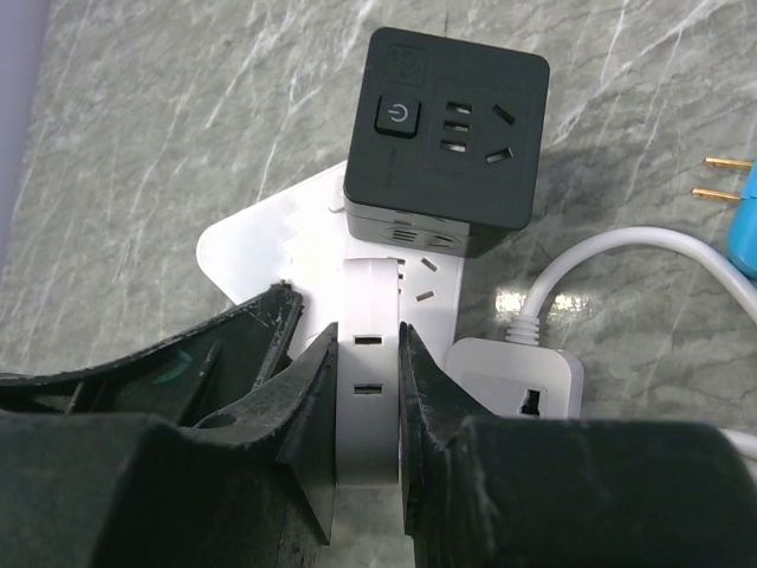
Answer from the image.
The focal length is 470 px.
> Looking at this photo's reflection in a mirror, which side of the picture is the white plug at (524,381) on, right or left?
left
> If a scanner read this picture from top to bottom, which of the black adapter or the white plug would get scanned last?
the white plug
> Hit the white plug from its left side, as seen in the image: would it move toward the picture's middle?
no
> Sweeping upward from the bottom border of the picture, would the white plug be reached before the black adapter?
yes
